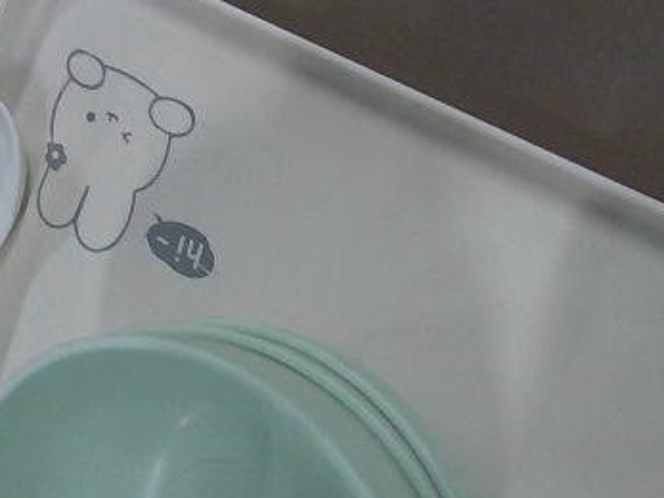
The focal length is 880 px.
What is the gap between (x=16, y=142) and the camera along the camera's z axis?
301mm

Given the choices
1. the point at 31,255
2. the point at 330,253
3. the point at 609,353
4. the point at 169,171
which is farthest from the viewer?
the point at 31,255

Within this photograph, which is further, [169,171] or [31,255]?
[31,255]

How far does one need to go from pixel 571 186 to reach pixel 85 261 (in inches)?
6.54

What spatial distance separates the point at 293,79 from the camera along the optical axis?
277mm

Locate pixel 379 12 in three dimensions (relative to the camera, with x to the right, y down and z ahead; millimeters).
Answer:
(14, -72, 268)

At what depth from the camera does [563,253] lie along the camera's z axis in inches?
9.70

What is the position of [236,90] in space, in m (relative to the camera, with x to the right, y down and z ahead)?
(-0.031, -0.051, 0.284)

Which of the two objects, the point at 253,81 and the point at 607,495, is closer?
the point at 607,495

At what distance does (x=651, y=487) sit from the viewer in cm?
23.9

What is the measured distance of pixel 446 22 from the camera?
0.26 meters

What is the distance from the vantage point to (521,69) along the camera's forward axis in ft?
0.83

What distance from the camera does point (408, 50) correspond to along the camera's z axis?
26.4cm

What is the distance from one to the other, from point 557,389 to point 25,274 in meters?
0.19

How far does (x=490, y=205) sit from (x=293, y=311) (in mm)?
69

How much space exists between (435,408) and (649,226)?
0.254 feet

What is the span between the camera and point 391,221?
10.43 inches

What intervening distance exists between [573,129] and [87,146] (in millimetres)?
164

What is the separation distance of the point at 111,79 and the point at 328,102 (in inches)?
3.28

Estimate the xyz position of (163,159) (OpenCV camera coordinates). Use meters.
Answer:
(-0.057, -0.030, 0.295)

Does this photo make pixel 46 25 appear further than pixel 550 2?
Yes

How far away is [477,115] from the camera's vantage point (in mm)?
257

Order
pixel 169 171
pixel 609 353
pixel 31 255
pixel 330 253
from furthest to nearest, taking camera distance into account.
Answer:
pixel 31 255, pixel 169 171, pixel 330 253, pixel 609 353
